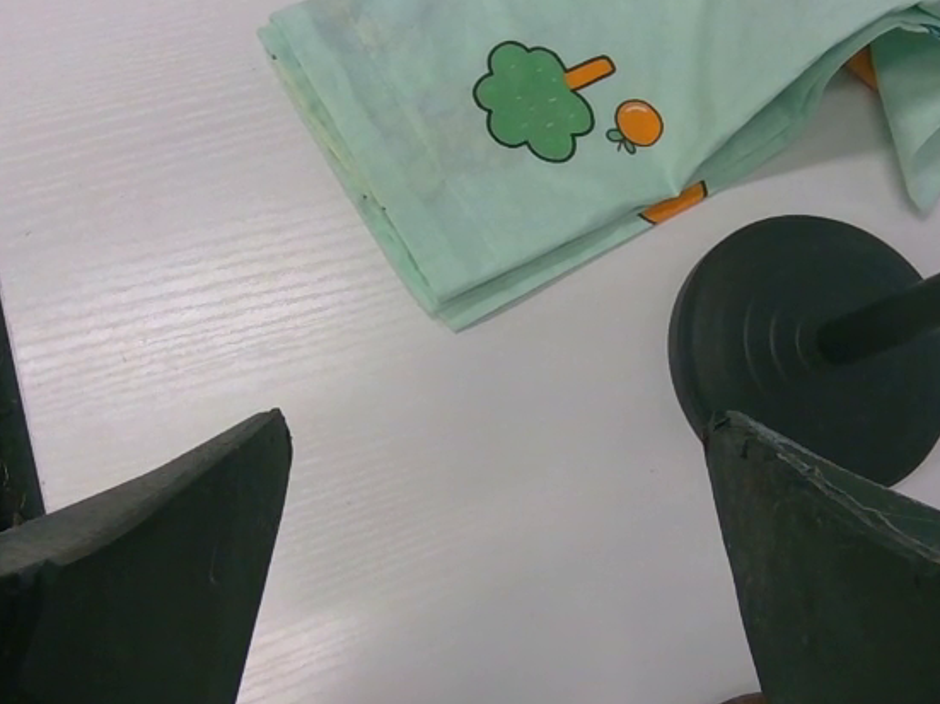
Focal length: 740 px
Compared with the black stand at 812,323, is the soft mint cloth at 551,75 down or up in the picture? -> up
Going by the photo, to move the black stand at 812,323 to where the soft mint cloth at 551,75 is, would you go right or left? -> left
